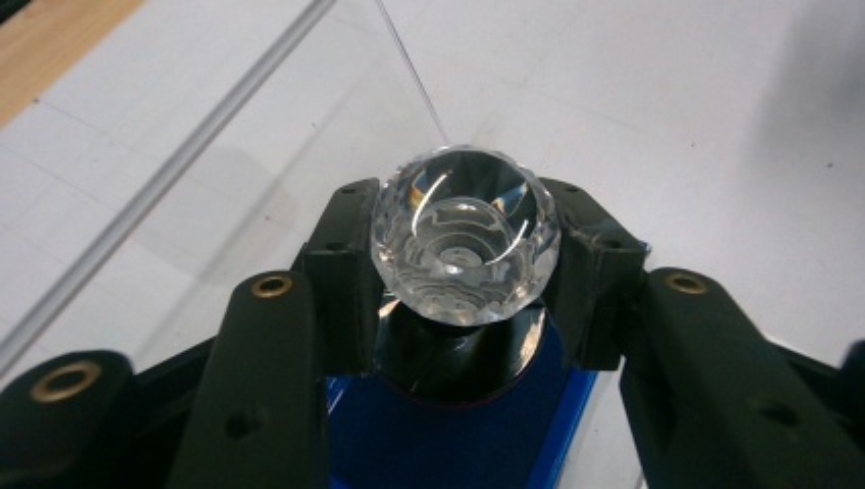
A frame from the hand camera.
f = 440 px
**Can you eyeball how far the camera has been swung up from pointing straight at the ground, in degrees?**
24 deg

